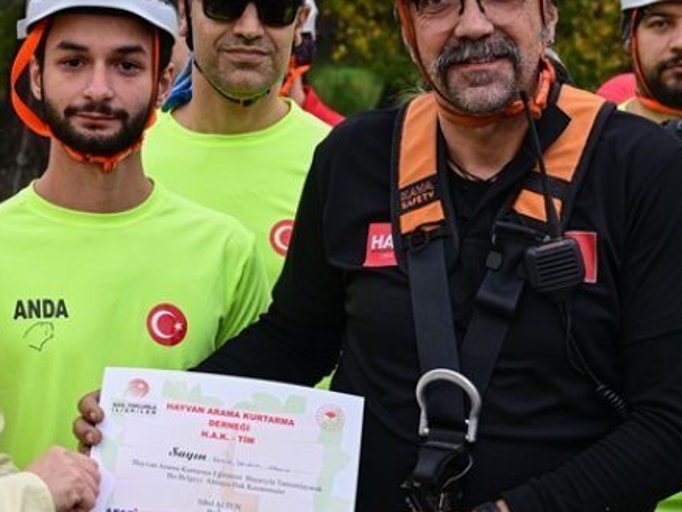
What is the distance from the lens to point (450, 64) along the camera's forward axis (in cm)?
388

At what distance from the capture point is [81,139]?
4505mm

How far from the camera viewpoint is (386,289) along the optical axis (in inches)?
153

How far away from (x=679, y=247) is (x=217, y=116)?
7.88ft

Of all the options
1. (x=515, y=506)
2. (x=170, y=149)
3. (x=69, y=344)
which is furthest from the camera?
(x=170, y=149)

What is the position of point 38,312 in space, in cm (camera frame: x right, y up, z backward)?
(-73, -14, -446)

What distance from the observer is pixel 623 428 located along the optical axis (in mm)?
3683

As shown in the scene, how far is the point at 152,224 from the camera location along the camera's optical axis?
4638 mm

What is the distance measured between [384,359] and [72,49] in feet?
4.16

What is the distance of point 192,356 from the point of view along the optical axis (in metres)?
4.51

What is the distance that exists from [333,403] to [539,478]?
471 mm

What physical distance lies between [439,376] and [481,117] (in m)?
0.58

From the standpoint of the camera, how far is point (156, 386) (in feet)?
13.2

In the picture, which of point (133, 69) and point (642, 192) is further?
point (133, 69)

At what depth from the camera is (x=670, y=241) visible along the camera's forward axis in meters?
3.74

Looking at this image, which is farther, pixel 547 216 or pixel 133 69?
pixel 133 69

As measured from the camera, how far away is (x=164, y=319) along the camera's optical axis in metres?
4.51

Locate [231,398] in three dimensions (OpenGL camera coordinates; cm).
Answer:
(-23, -31, -397)

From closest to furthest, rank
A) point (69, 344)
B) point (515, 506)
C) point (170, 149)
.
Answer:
point (515, 506), point (69, 344), point (170, 149)

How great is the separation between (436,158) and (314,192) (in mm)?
355

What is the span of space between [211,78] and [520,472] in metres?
2.39

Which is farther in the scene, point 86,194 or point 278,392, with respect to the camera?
point 86,194

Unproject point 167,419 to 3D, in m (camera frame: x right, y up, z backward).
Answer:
(-0.38, -0.35, -4.01)
